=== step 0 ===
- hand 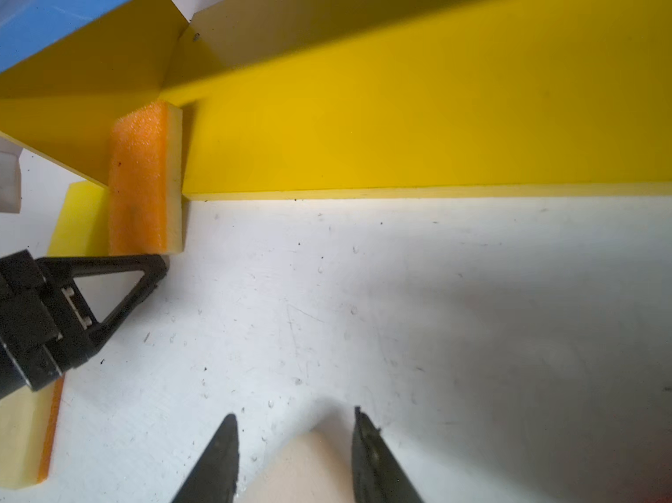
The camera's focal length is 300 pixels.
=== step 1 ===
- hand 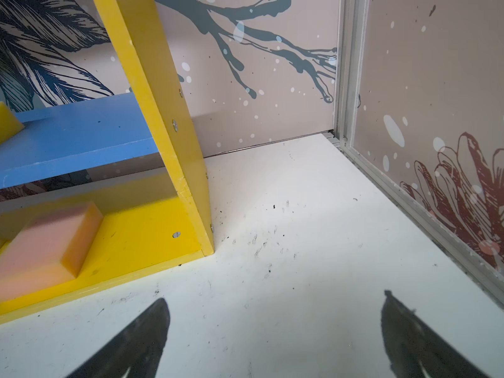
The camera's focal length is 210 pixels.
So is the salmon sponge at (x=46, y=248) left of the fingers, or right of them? Left.
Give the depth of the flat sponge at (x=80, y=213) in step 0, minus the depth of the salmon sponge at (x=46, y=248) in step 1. 54 mm.
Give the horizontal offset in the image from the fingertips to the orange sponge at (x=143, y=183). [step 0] Left 120 mm.
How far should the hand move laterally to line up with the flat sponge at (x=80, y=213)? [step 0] Left 205 mm.
